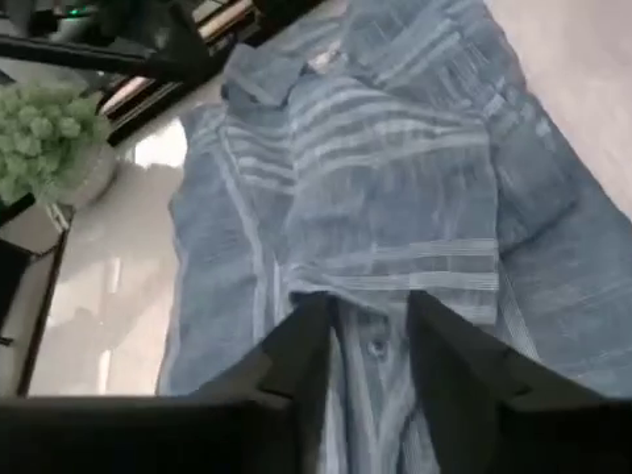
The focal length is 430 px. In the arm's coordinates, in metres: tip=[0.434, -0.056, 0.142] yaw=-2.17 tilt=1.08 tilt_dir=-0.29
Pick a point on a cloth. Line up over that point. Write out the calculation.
Cloth: at (387, 178)
Spot straight below the gripper: (485, 420)
Error right in the picture ≈ -0.028 m
Error up in the picture ≈ 0.159 m
Picture right, in the arm's axes = (cos(yaw), sin(yaw)) = (cos(-2.17), sin(-2.17)) = (-0.564, -0.826)
Picture up, in the arm's axes = (-sin(yaw), cos(yaw)) = (0.826, -0.564)
Move = error right · picture right + error up · picture up = -0.028 · (-0.564, -0.826) + 0.159 · (0.826, -0.564) = (0.147, -0.067) m
New position = tip + move = (0.434, -0.056) + (0.147, -0.067) = (0.581, -0.123) m
Distance to move = √(0.147² + (-0.067)²) = 0.162 m
Already lined up (within 0.02 m)? 0.162 ≥ 0.02, so no
